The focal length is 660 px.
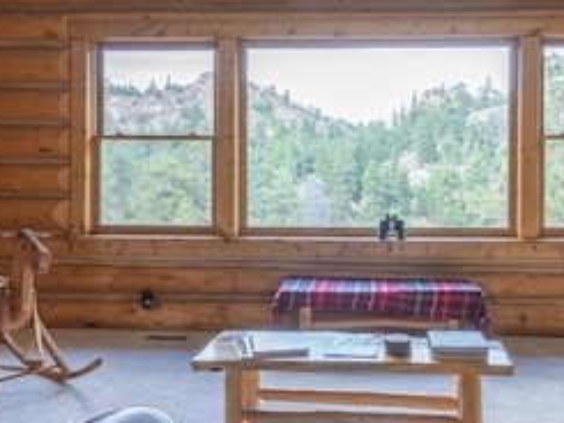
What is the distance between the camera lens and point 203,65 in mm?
4979

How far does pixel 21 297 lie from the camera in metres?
3.69

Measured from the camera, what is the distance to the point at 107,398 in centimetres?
356

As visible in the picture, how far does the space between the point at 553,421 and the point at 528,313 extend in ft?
5.25

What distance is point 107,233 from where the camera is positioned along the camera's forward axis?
5126mm

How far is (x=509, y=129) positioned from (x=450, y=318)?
148cm

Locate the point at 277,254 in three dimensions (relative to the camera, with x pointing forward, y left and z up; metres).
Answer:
(4.80, 0.01, -0.30)

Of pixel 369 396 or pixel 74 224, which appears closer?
pixel 369 396

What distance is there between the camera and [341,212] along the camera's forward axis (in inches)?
192

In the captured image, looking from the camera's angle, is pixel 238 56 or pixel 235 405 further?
pixel 238 56

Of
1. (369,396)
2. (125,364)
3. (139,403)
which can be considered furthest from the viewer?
(125,364)

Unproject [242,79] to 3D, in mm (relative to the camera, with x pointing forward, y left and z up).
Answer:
(4905, 267, 984)

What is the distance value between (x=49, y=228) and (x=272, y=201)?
168cm

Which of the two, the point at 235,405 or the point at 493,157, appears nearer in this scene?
the point at 235,405

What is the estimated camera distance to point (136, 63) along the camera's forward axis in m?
5.09

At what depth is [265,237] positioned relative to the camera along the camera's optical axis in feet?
15.8

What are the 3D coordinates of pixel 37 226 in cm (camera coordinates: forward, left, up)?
(514, 179, -11)

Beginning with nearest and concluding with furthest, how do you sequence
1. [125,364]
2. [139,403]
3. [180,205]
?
[139,403] < [125,364] < [180,205]

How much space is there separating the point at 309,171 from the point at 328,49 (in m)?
0.91

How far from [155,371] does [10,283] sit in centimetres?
95

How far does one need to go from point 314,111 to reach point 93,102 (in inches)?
65.8

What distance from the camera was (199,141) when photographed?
16.5 feet

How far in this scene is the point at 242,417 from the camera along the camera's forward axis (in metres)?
2.77
